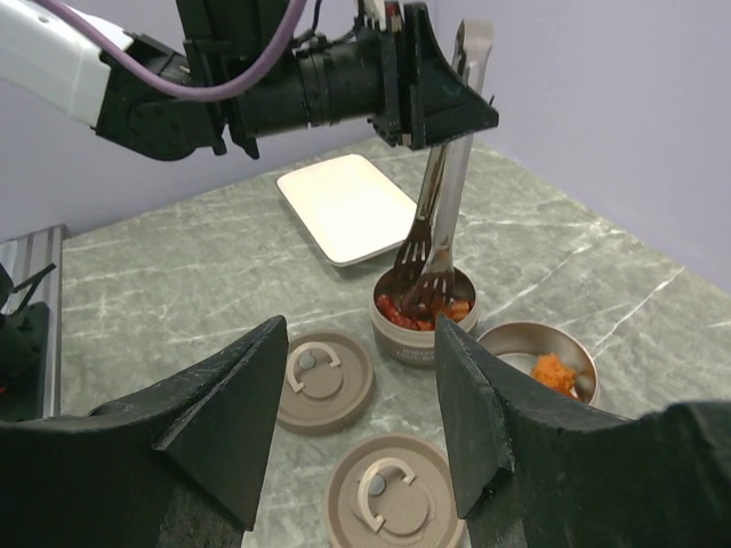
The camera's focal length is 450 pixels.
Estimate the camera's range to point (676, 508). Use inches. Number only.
1.3
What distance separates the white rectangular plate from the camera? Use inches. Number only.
26.4
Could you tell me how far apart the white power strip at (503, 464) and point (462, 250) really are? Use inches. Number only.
White power strip not found
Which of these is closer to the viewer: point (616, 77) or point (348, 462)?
point (348, 462)
